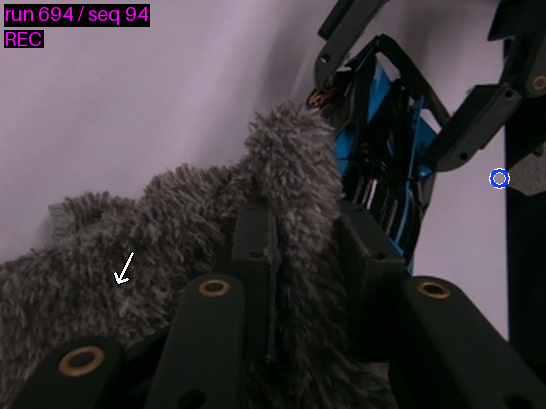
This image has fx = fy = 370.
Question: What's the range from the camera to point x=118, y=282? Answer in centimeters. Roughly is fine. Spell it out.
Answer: ten centimetres

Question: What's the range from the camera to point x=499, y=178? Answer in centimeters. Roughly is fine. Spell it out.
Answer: twenty-two centimetres

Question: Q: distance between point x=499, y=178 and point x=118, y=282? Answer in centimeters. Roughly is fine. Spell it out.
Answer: twenty-one centimetres

